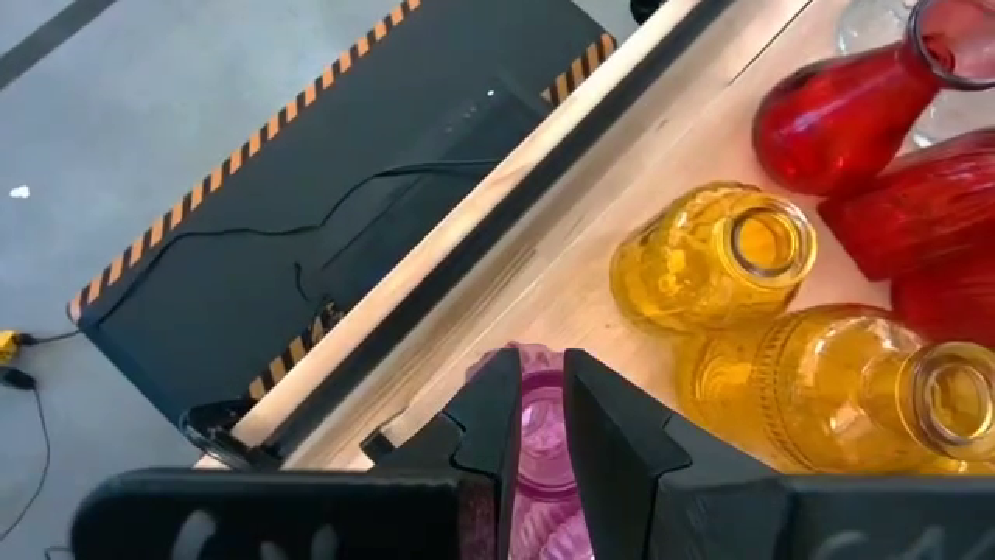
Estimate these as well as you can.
Q1. sideways + vertical offset from gripper axis to the red vase @ (921,215)
Tell me briefly.
A1. 0.188 metres right and 0.006 metres up.

Q2. Are my fingertips within 0.04 metres of the yellow vase @ (712,265)? Answer yes or no.
A2. no

Q3. I need the approach-axis distance from the fingertips to the red vase @ (921,215). Tell me briefly.
A3. 0.136 metres.

